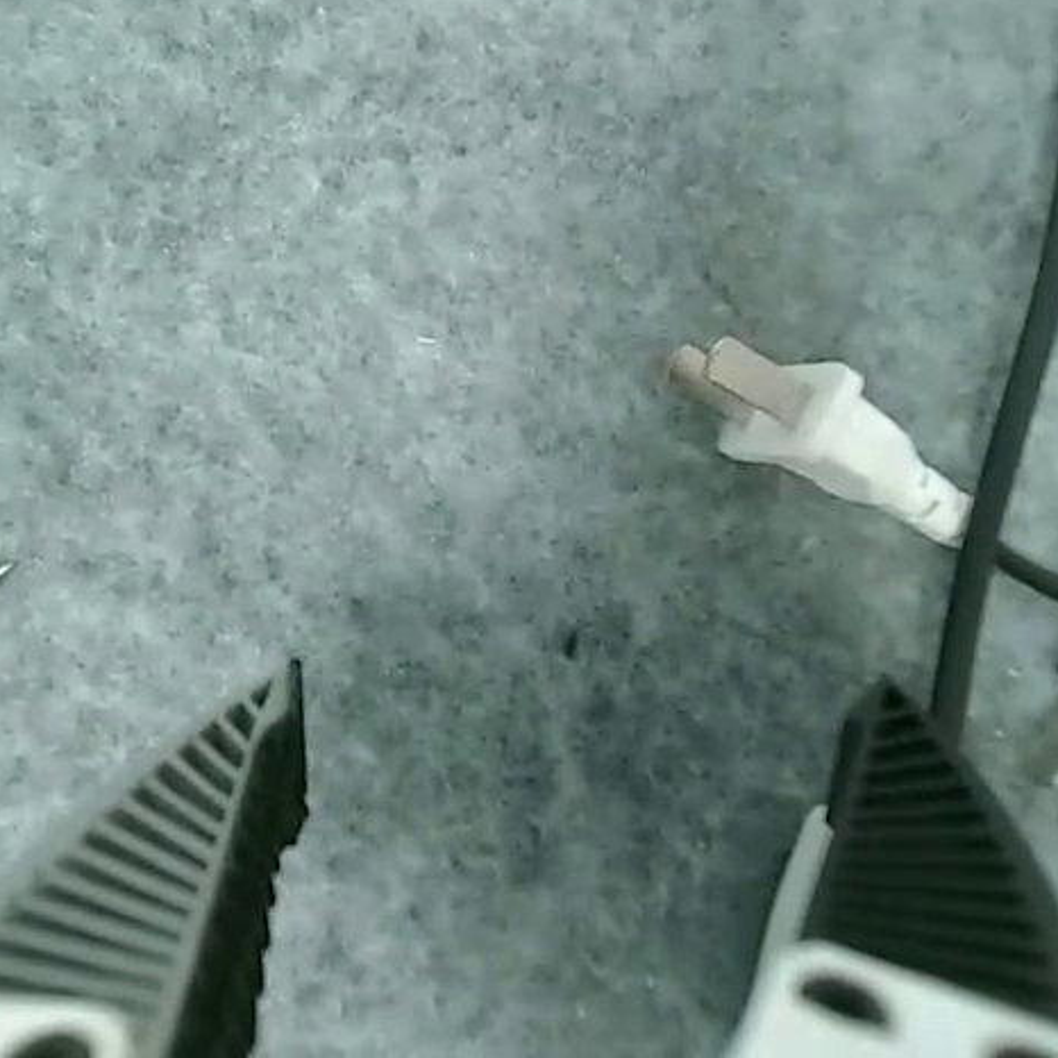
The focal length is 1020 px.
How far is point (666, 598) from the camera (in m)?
0.156
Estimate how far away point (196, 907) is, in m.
0.084
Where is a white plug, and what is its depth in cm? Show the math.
Pixel: (804, 414)
Opposite edges: (669, 362), (938, 472)
Apparent size = sqrt((938 - 669)^2 + (472 - 362)^2) = 291 px
True size: about 4.1 cm
Distance from the camera = focal length * true size / apparent size = 1020 * 4.1 / 291 = 14.4 cm
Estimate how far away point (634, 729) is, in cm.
15.3
